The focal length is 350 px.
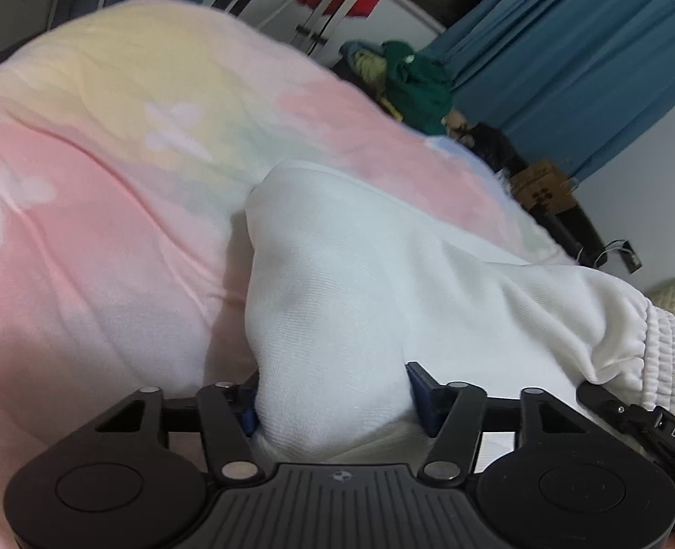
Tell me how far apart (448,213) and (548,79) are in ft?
5.514

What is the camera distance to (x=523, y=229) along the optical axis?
70.9 cm

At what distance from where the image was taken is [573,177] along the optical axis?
191.7 centimetres

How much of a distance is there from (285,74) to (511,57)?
5.248ft

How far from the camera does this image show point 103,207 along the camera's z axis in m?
0.168

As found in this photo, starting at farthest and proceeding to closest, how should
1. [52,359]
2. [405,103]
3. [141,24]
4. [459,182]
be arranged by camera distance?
1. [405,103]
2. [459,182]
3. [141,24]
4. [52,359]

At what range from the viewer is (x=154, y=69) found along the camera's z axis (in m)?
0.258

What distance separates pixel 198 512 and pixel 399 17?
184.4 centimetres

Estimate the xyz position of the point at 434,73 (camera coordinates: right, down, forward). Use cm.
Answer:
(41.2, -87.4, 128.9)

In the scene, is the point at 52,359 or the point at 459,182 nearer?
the point at 52,359

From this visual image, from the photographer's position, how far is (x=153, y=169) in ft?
0.679

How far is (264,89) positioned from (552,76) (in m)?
1.857

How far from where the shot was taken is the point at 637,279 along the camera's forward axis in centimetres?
139.2

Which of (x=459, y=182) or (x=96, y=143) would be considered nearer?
(x=96, y=143)

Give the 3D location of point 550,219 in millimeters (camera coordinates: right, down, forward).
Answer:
(895, -240, 1261)

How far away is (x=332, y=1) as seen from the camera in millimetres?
999

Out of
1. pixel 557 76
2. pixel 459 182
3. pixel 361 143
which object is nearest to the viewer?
pixel 361 143

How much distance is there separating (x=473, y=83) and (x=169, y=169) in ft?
5.869

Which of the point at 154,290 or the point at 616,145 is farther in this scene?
the point at 616,145

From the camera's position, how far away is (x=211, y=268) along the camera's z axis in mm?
206

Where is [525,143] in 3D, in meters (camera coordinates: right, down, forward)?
(1.112, -0.794, 1.755)

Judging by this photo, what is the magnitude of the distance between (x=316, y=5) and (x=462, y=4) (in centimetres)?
89.2

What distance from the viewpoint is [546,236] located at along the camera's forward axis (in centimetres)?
81.1
